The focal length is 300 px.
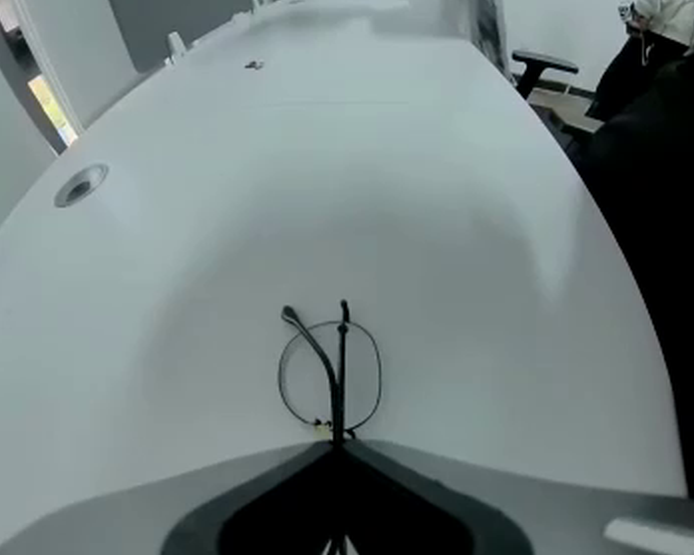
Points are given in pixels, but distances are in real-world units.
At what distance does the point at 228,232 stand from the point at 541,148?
11.51 inches

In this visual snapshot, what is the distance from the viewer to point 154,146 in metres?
0.283

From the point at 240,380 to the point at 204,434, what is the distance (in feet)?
0.102

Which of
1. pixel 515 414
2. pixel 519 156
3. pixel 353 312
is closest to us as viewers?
pixel 515 414

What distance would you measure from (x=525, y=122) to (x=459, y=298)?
259 millimetres

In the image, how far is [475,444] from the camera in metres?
0.115

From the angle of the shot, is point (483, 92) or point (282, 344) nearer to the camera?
point (282, 344)

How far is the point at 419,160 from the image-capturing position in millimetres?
238

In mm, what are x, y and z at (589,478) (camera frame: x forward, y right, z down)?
(100, 114, 91)

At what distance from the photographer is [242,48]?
1.634 feet

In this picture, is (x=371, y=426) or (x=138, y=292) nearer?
(x=371, y=426)

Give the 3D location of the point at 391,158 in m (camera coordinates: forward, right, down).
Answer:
(0.241, 0.037, -0.099)

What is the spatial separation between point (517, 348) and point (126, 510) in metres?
0.209

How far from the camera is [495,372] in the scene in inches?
5.31

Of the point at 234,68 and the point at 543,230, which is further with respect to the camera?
the point at 234,68

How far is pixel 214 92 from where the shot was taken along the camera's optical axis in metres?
0.361

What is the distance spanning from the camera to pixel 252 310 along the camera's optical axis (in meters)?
0.160

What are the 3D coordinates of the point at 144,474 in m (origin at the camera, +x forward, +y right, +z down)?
(0.108, -0.096, 0.092)

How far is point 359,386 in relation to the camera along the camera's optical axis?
0.134 meters

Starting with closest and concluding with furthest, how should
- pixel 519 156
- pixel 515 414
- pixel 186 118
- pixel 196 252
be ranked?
pixel 515 414
pixel 196 252
pixel 519 156
pixel 186 118

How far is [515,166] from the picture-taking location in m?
0.235

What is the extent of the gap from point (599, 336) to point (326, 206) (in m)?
0.191

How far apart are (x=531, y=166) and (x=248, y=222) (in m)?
0.241
